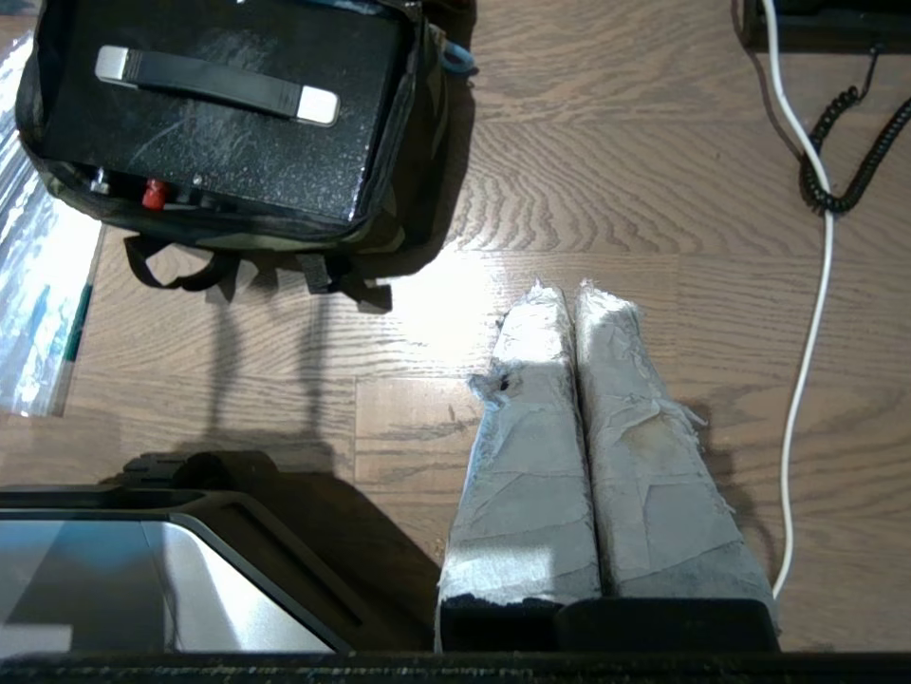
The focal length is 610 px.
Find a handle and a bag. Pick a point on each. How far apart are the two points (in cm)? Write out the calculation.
Handle: pixel (145, 69), depth ≈ 47.9 cm
Bag: pixel (233, 122), depth ≈ 48.9 cm
Gap across the image ≈ 7.6 cm
Depth gap = 48.9 - 47.9 = 1.0 cm
Straight-line distance = √(gap across the image² + depth gap²) = √(7.6² + 1.0²) = 7.7 cm
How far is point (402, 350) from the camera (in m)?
0.638
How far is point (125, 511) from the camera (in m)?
0.379
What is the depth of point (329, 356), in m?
0.639
